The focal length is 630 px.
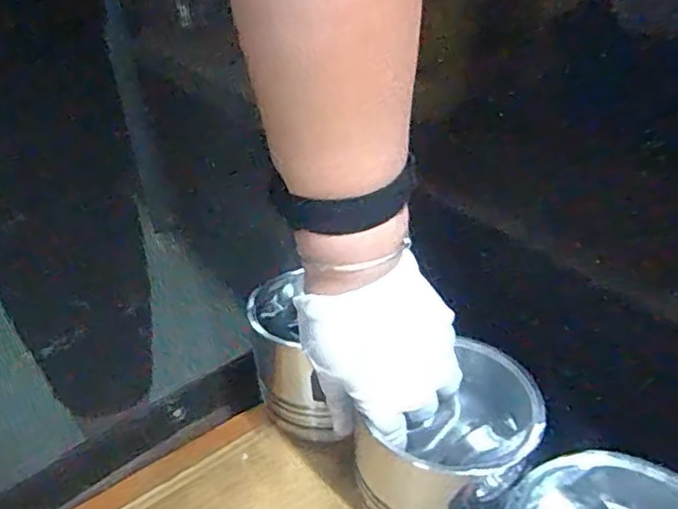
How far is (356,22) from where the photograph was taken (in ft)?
0.90

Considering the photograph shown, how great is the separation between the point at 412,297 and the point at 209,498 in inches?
8.73

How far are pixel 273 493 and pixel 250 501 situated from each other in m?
0.02

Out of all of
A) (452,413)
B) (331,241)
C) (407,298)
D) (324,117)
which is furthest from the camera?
(452,413)

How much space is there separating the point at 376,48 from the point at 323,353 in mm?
180

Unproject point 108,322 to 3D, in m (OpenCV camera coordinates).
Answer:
(-0.220, 0.064, 0.570)

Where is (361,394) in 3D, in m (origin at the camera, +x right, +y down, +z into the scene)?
(0.012, 0.086, 0.386)

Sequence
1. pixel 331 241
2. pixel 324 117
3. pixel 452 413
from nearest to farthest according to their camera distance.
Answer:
pixel 324 117 → pixel 331 241 → pixel 452 413

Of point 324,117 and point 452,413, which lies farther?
point 452,413

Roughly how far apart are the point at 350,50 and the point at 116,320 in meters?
0.39

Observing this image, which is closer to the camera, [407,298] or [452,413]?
[407,298]

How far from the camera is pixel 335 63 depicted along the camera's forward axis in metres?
0.28

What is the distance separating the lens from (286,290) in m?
0.54

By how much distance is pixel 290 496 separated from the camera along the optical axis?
0.46 metres

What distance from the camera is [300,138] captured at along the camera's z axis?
1.026ft

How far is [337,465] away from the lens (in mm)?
491

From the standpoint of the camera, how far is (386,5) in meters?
0.28

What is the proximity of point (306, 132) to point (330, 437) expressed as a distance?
28.9cm

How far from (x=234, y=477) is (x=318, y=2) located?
353 mm

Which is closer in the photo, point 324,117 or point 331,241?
point 324,117

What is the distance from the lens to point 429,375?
0.41 metres

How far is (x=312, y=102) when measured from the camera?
298 mm

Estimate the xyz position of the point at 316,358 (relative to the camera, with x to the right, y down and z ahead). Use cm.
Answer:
(-1.5, 6.4, 38.6)
